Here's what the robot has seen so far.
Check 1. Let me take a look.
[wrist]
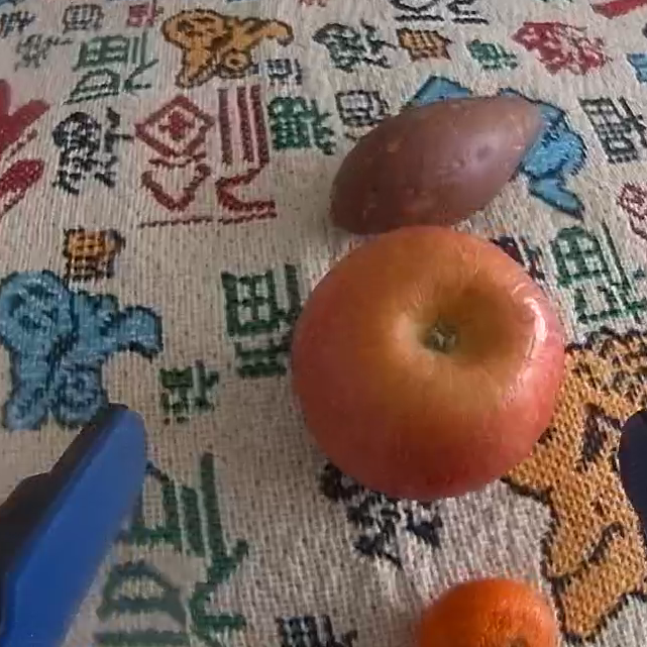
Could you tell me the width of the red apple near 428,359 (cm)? 6.2
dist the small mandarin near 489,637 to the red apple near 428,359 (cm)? 6.6
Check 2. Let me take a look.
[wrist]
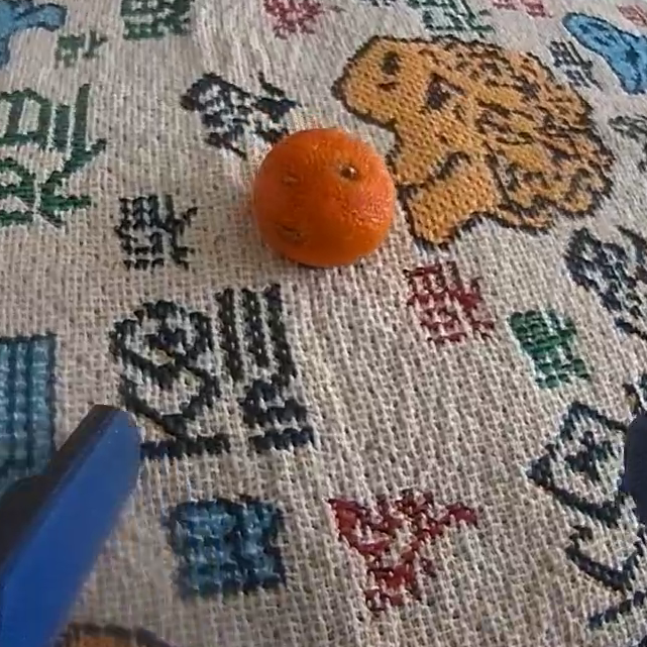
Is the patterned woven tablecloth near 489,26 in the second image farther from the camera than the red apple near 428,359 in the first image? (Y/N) Y
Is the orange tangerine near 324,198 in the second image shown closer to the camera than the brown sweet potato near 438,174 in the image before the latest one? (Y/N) Y
